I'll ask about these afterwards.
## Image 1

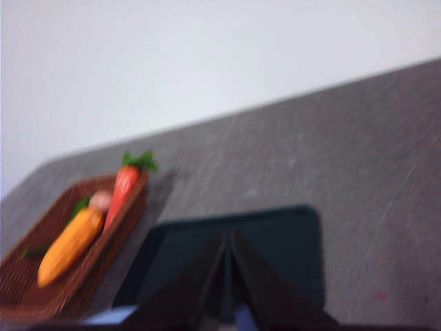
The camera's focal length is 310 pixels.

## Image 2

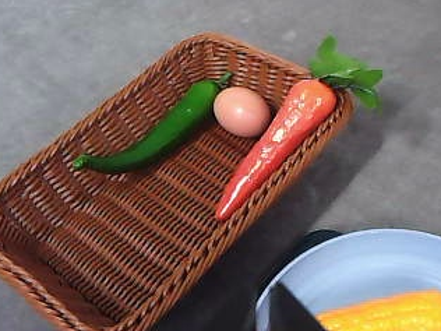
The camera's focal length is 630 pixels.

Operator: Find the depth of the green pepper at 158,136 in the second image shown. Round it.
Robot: 56 centimetres
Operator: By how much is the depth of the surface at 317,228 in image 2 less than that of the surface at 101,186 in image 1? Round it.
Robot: 10 centimetres
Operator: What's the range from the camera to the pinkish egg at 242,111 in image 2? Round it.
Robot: 55 centimetres
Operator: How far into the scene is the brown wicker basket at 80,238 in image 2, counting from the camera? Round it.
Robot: 54 centimetres
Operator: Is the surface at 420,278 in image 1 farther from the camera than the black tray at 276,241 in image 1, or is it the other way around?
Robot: the black tray at 276,241 in image 1
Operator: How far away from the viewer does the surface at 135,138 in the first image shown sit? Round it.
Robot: 91 centimetres
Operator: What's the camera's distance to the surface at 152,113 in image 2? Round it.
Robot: 59 centimetres
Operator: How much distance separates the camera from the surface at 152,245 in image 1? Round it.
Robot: 48 centimetres
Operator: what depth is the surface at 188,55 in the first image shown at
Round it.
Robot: 74 centimetres
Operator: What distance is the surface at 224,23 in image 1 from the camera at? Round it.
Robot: 68 centimetres
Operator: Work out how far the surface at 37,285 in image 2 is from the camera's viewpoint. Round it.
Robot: 45 centimetres
